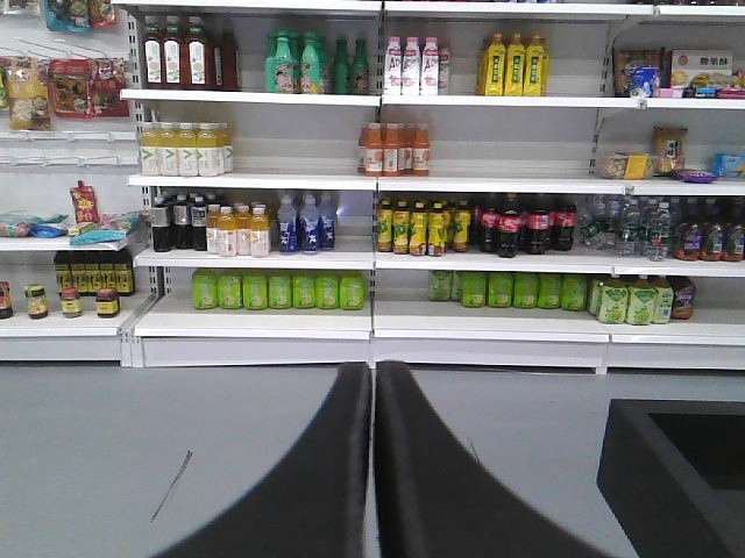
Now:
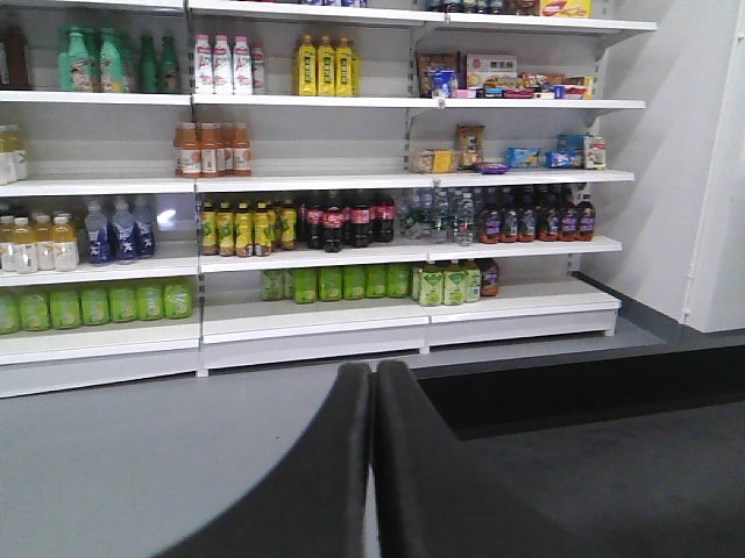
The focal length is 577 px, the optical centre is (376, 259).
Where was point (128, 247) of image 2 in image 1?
[313, 239]
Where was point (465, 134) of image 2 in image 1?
[663, 137]
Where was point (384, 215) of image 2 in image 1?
[564, 222]
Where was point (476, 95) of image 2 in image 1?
[683, 95]
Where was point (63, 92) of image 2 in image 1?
[267, 93]
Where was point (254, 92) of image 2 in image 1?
[439, 92]
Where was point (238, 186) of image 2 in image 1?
[417, 186]
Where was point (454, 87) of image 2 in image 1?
[656, 86]
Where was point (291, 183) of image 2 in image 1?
[469, 184]
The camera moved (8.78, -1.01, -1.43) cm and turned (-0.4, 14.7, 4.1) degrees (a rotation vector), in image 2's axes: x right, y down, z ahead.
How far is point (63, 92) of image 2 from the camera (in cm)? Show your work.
Same point in image 1: (267, 93)
Lens distortion: small
Corrected for the turn = (267, 93) rotated by (0.4, -14.7, -4.1) degrees = (88, 88)
Disparity in x = 88 - 63 = 25 px
Pixels from centre = 88 - 376 = -288 px
Depth = (focal length * move right - pixels from centre * move ahead) / disparity = (577 * 8.78 - (-288) * (-1.43)) / 25 = (5066.06 - 411.84) / 25 = 4654.22 / 25 = 186.2 cm
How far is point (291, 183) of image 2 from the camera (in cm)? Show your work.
Same point in image 1: (469, 184)
Lens distortion: small
Corrected for the turn = (469, 184) rotated by (0.4, -14.7, -4.1) degrees = (314, 179)
Disparity in x = 314 - 291 = 23 px
Pixels from centre = 314 - 376 = -62 px
Depth = (focal length * move right - pixels from centre * move ahead) / disparity = (577 * 8.78 - (-62) * (-1.43)) / 23 = (5066.06 - 88.66) / 23 = 4977.4 / 23 = 216.4 cm
